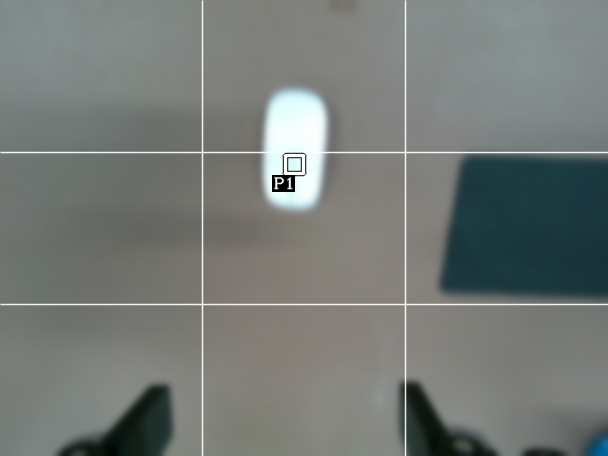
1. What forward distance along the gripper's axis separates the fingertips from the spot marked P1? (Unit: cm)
22.5 centimetres
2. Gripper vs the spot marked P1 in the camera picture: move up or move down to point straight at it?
up
